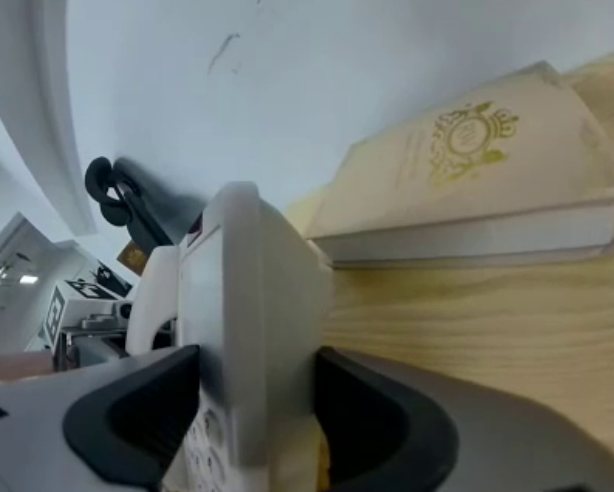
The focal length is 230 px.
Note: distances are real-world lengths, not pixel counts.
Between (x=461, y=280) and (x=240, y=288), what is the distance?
0.13 m

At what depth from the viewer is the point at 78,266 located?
3769 mm

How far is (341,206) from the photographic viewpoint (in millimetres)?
200

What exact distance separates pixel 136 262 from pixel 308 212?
1.32 meters

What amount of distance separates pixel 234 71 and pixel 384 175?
0.25 m

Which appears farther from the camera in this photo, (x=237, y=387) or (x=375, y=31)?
(x=375, y=31)

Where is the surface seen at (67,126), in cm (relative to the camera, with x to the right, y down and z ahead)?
(-76.7, -40.0, 46.4)

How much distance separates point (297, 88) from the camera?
0.26 meters

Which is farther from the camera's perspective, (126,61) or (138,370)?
(126,61)

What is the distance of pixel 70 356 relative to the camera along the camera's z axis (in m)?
0.14

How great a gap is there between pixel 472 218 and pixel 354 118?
0.710ft

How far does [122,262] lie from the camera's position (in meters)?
1.14

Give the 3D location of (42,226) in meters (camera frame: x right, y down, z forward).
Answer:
(-2.434, -0.163, 1.335)

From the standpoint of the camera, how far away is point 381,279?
0.18 m

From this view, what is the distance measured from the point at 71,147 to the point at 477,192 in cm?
111.9

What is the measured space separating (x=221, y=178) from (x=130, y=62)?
28.7cm

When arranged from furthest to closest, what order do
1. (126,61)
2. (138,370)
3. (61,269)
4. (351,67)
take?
(61,269)
(126,61)
(351,67)
(138,370)

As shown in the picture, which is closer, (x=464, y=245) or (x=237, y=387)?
(x=237, y=387)

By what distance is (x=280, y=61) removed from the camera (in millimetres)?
235

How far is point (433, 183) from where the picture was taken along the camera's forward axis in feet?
0.46

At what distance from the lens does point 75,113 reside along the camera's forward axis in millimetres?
406

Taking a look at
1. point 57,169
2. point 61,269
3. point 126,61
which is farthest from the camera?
point 61,269

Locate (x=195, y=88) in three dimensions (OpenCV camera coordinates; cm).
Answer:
(-16.4, -24.7, 29.3)
